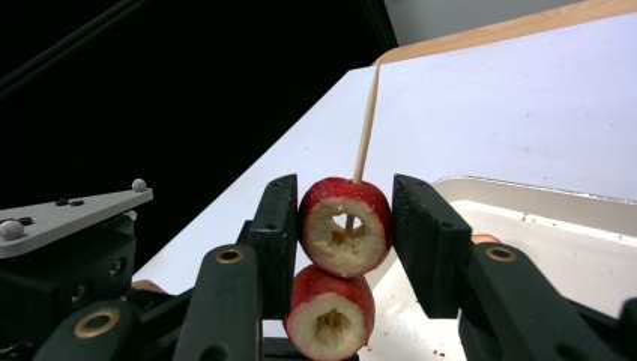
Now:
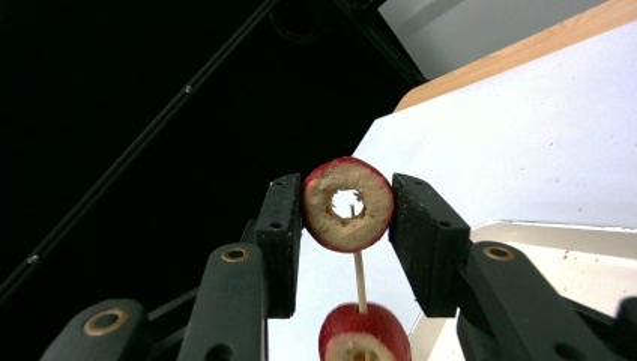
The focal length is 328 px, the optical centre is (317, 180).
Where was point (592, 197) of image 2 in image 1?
[560, 168]
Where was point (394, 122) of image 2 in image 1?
[369, 75]
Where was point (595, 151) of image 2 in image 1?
[571, 126]
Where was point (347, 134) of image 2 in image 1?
[313, 89]
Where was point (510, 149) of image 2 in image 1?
[485, 115]
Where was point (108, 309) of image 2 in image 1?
on the gripper
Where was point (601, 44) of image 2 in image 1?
[595, 30]
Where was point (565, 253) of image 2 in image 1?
[524, 215]
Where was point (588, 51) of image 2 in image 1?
[581, 35]
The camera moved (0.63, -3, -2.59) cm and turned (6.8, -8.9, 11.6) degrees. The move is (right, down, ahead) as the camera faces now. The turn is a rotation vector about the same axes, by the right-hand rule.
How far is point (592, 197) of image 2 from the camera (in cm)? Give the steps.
Same point in image 1: (560, 168)
Lens distortion: small
Corrected for the turn = (560, 168) rotated by (-6.8, 8.9, -11.6) degrees = (643, 147)
Parallax in x = 643 − 592 = 51 px
Pixels from centre = 643 − 317 = 326 px
Depth = (focal length × move right − pixels from centre × move ahead) / parallax = (328 × 0.63 − 326 × (-2.59)) / 51 = (206.64 − (-844.34)) / 51 = 1050.98 / 51 = 20.6 cm
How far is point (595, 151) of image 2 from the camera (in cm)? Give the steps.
Same point in image 1: (571, 126)
Lens distortion: small
Corrected for the turn = (571, 126) rotated by (-6.8, 8.9, -11.6) degrees = (641, 99)
Parallax in y = 99 − 151 = -52 px
Pixels from centre = 99 − 180 = -81 px
Depth = (focal length × move down − pixels from centre × move ahead) / parallax = (328 × (-3) − (-81) × (-2.59)) / (-52) = (-984 − 209.79) / (-52) = -1193.79 / (-52) = 23.0 cm
